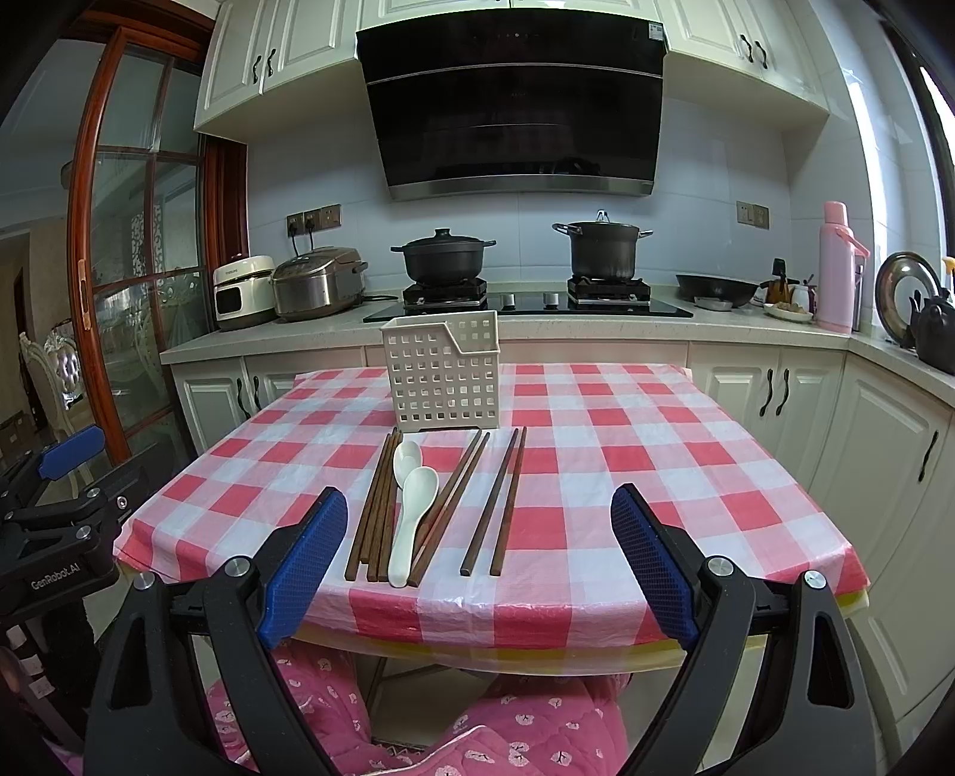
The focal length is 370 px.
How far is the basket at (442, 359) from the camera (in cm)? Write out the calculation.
Real size ≈ 14.1 cm
Edge pixels: (389, 376), (498, 368)
Size in the image = √((498 − 389)² + (376 − 368)²) = 109 px
Depth = focal length × real size / size in the image = 370 × 14.1 / 109 = 47.9 cm
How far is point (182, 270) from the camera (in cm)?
110.2
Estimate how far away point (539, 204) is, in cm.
117.4
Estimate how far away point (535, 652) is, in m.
0.244
